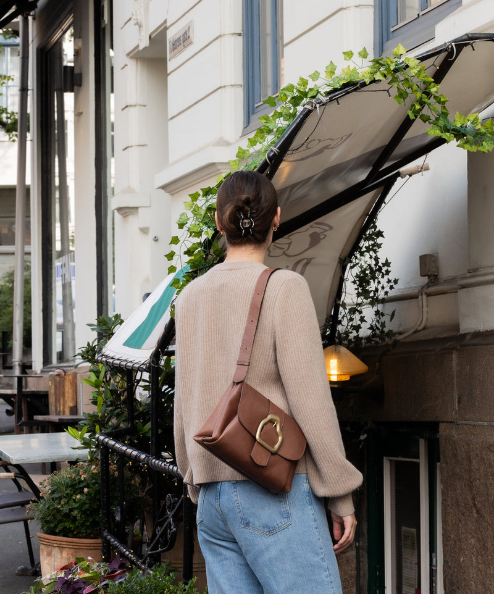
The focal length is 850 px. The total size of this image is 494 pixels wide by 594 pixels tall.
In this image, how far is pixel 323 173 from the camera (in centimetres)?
378

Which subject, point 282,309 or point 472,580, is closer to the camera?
point 282,309

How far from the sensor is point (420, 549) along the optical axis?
192 inches

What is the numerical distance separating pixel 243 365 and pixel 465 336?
2120 millimetres

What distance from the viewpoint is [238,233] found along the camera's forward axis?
2.59 metres

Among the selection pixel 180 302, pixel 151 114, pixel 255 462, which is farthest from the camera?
pixel 151 114

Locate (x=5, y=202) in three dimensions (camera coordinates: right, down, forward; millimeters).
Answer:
(-9002, -3530, 31562)

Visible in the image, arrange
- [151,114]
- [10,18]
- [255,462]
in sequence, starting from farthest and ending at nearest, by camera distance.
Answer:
[10,18], [151,114], [255,462]

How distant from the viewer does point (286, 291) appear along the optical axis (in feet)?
7.98

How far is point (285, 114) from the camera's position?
3207 mm

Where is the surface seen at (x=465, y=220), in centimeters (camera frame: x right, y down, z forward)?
(117, -41, 455)

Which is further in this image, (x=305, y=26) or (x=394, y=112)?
(x=305, y=26)

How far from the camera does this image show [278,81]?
6.68 meters

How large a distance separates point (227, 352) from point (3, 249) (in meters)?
29.6

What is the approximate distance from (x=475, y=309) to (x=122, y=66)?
6.77 meters

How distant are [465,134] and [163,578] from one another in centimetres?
244

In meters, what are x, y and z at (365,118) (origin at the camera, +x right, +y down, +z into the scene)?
(0.49, -0.73, 3.49)

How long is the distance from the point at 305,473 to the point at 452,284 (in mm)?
2416

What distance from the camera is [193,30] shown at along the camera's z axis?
775 cm

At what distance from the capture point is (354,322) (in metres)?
5.33

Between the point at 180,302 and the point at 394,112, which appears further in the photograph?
the point at 394,112

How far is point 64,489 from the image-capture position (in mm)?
5438

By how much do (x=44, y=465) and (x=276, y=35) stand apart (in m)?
6.79
